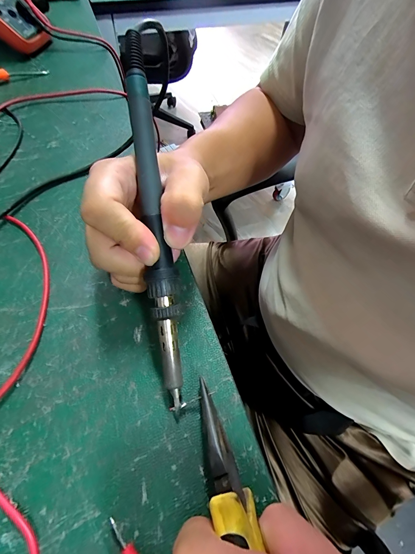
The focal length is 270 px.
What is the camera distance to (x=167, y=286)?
0.167 m

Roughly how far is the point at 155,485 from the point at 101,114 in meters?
0.380

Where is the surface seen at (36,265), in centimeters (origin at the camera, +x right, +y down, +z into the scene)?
(-14.3, -1.0, 22.8)

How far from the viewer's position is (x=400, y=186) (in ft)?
0.582

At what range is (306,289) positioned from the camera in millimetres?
270

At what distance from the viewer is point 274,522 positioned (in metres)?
0.133

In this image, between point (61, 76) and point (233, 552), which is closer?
point (233, 552)

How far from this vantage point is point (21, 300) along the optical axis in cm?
21.3

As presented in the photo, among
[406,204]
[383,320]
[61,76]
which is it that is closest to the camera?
[406,204]

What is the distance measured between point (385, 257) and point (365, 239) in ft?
0.063

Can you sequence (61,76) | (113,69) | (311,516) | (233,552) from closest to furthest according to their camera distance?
(233,552)
(311,516)
(61,76)
(113,69)

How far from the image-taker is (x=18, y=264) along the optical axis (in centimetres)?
22.8

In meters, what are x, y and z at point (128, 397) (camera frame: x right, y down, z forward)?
(-0.053, 0.081, 0.182)

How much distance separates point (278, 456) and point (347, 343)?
0.672 ft

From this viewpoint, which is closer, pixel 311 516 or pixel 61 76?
pixel 311 516

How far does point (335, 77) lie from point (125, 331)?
248 millimetres

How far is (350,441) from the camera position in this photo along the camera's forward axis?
326 mm

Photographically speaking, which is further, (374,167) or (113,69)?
(113,69)

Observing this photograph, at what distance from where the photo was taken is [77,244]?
0.787ft

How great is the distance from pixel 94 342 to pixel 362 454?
337mm

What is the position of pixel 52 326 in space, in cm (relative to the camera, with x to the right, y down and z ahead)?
(-11.6, 3.7, 20.3)

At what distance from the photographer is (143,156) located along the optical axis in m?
0.173

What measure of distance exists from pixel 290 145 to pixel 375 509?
0.439 meters
